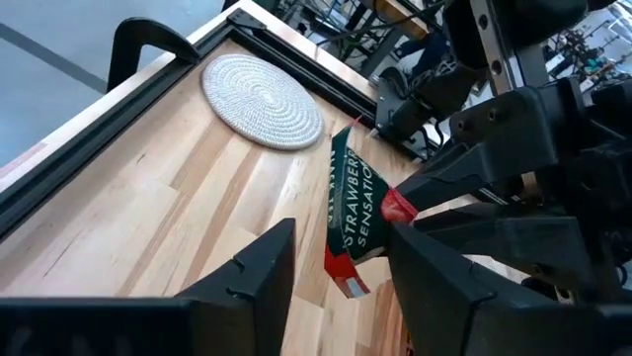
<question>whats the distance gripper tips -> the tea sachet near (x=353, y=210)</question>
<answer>Around 0.014 m, I'd say.</answer>
